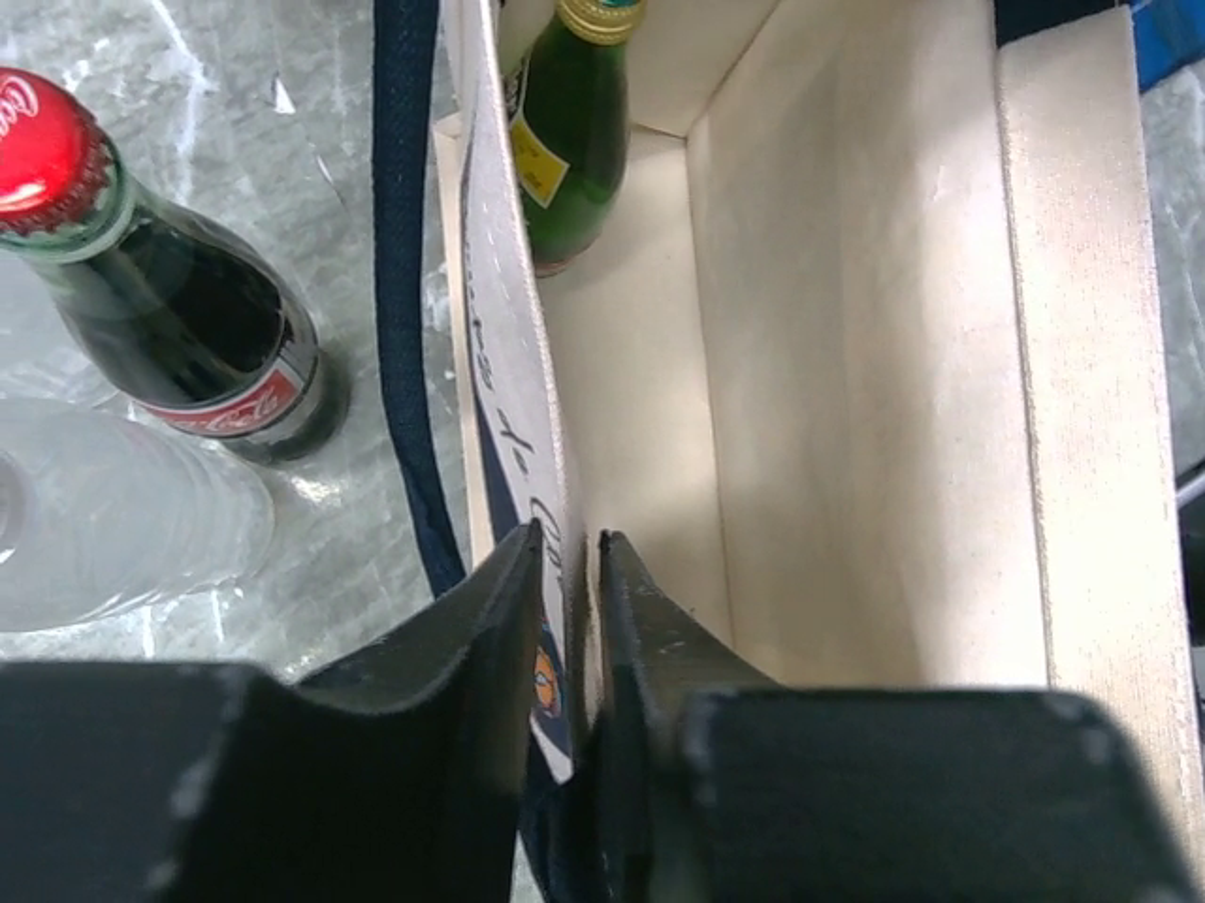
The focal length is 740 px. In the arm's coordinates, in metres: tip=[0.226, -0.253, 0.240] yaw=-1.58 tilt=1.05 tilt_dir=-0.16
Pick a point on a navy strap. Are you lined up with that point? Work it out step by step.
Navy strap: pixel (403, 51)
Where the gripper would land if it went straight down: (570, 543)
Offset right in the image: about -0.039 m
Offset up in the image: about 0.118 m
Image right, in the arm's axes = (cos(yaw), sin(yaw)) = (cos(-1.58), sin(-1.58)) = (-0.009, -1.000)
Image up, in the arm's axes = (-sin(yaw), cos(yaw)) = (1.000, -0.009)
Move = offset right * image right + offset up * image up = -0.039 * (-0.009, -1.000) + 0.118 * (1.000, -0.009) = (0.118, 0.038) m
New position = tip + move = (0.226, -0.253) + (0.118, 0.038) = (0.344, -0.215) m
Distance to move = sqrt(0.118^2 + 0.038^2) = 0.124 m
Lined up (within 0.02 m)? 0.124 >= 0.02, so no
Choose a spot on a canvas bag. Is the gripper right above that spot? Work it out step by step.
Canvas bag: pixel (972, 471)
Where the gripper would land if it went straight down: (570, 543)
Offset right in the image: about 0.118 m
Offset up in the image: about 0.023 m
Image right, in the arm's axes = (cos(yaw), sin(yaw)) = (cos(-1.58), sin(-1.58)) = (-0.009, -1.000)
Image up, in the arm's axes = (-sin(yaw), cos(yaw)) = (1.000, -0.009)
Move = offset right * image right + offset up * image up = 0.118 * (-0.009, -1.000) + 0.023 * (1.000, -0.009) = (0.022, -0.118) m
New position = tip + move = (0.226, -0.253) + (0.022, -0.118) = (0.248, -0.371) m
Distance to move = sqrt(0.022^2 + (-0.118)^2) = 0.120 m
Lined up (within 0.02 m)? 0.120 >= 0.02, so no
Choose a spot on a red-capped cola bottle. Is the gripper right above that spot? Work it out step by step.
Red-capped cola bottle: pixel (181, 315)
Where the gripper would land if it went straight down: (570, 543)
Offset right in the image: about -0.090 m
Offset up in the image: about 0.055 m
Image right, in the arm's axes = (cos(yaw), sin(yaw)) = (cos(-1.58), sin(-1.58)) = (-0.009, -1.000)
Image up, in the arm's axes = (-sin(yaw), cos(yaw)) = (1.000, -0.009)
Move = offset right * image right + offset up * image up = -0.090 * (-0.009, -1.000) + 0.055 * (1.000, -0.009) = (0.056, 0.090) m
New position = tip + move = (0.226, -0.253) + (0.056, 0.090) = (0.282, -0.163) m
Distance to move = sqrt(0.056^2 + 0.090^2) = 0.106 m
Lined up (within 0.02 m)? 0.106 >= 0.02, so no
